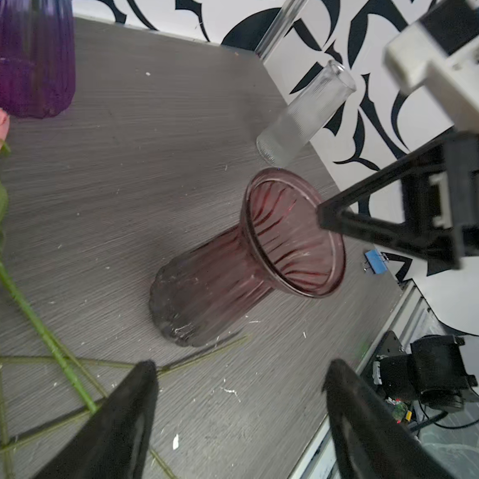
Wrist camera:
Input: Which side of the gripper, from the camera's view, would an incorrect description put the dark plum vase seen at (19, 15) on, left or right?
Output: Right
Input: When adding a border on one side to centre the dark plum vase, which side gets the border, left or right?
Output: Left
